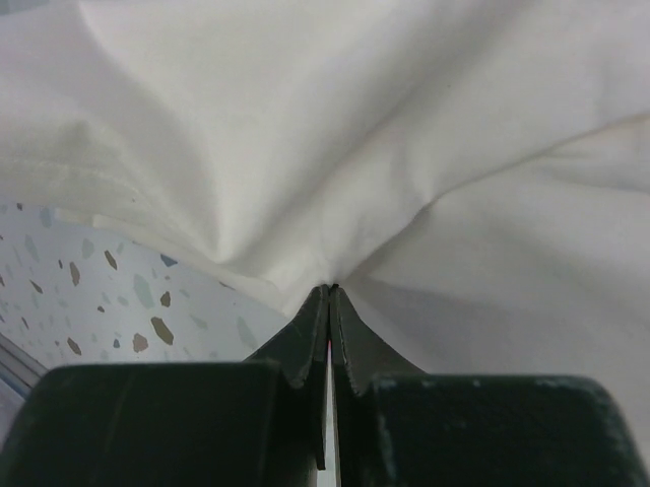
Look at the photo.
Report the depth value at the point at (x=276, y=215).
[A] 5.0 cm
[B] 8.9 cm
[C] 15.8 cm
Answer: C
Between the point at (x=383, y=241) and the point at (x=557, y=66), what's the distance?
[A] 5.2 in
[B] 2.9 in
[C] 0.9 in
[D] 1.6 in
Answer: B
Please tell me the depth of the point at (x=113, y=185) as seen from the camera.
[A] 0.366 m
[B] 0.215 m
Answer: B
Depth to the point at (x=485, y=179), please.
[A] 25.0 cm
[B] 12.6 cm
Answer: B
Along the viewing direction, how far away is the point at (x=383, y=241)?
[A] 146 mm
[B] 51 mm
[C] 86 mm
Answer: A
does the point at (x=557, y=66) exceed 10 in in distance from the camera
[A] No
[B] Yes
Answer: A
